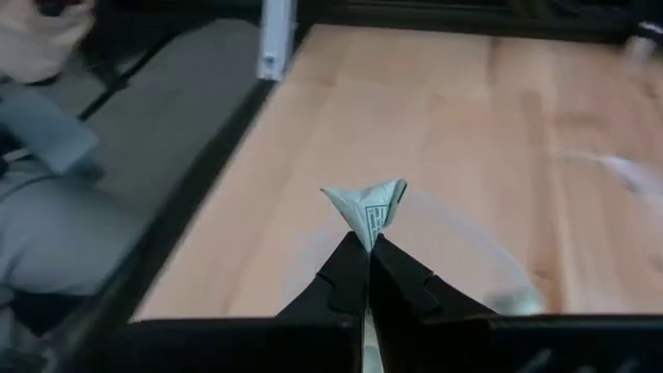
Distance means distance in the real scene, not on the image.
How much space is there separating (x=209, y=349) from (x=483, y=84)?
0.30 m

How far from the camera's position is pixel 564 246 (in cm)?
18.9

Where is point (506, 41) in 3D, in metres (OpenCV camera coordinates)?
(0.160, -0.138, 0.316)

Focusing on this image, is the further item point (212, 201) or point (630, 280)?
point (212, 201)

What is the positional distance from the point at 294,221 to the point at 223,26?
0.28m

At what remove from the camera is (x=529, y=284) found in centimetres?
17.7

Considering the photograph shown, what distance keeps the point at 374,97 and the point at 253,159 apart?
113mm

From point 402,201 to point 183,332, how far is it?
0.624 feet

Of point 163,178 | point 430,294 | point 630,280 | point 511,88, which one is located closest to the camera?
point 430,294

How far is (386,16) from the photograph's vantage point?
0.35 m

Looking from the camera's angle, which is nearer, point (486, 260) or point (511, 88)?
point (486, 260)

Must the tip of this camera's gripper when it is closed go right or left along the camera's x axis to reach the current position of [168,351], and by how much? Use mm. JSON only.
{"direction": "left", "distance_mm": 28}

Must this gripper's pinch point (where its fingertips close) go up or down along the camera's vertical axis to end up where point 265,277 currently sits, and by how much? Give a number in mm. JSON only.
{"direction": "down", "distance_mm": 33}

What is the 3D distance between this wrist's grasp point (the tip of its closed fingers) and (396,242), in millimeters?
93

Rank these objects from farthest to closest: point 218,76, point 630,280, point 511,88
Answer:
point 218,76
point 511,88
point 630,280

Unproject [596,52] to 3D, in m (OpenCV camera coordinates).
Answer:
(0.230, -0.120, 0.295)

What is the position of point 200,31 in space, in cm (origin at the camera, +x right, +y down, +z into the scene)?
(-15.5, -17.7, 37.6)

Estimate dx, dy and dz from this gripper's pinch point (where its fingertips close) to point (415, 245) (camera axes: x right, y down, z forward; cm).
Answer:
(3.5, 1.5, 8.7)

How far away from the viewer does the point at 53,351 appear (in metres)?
0.17

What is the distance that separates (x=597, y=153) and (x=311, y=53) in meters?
0.25

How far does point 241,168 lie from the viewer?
0.799 ft

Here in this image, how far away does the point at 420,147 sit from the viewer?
0.24 m

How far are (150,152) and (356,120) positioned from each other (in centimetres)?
16.7

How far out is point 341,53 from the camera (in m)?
0.32

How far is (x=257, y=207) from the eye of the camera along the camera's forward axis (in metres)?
0.22

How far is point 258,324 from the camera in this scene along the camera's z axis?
34 mm

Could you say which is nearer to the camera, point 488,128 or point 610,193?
point 610,193
